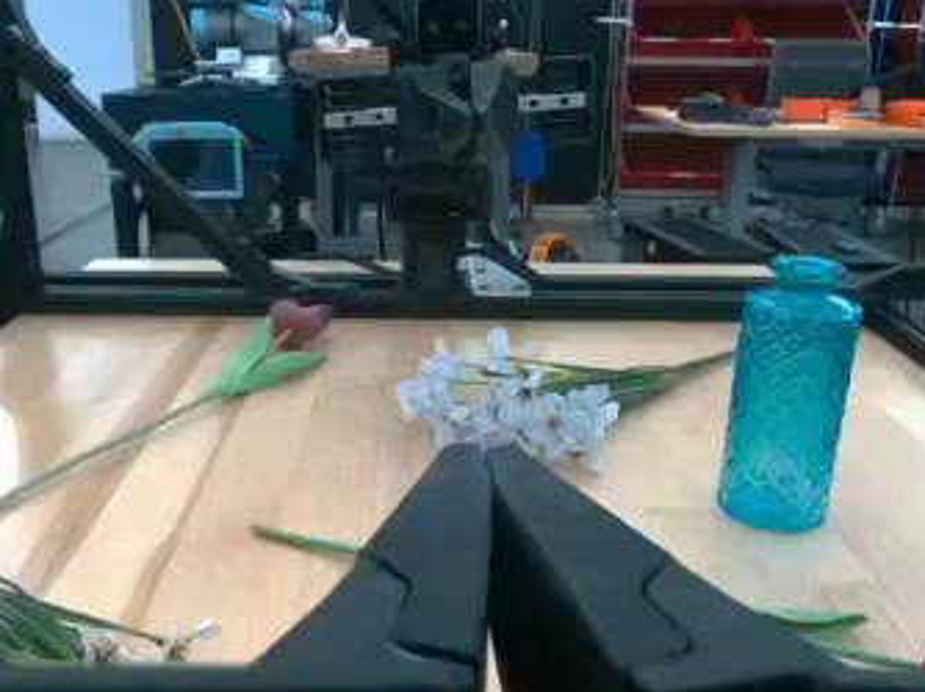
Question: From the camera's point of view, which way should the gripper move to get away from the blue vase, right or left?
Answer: left

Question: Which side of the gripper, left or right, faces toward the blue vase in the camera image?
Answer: right

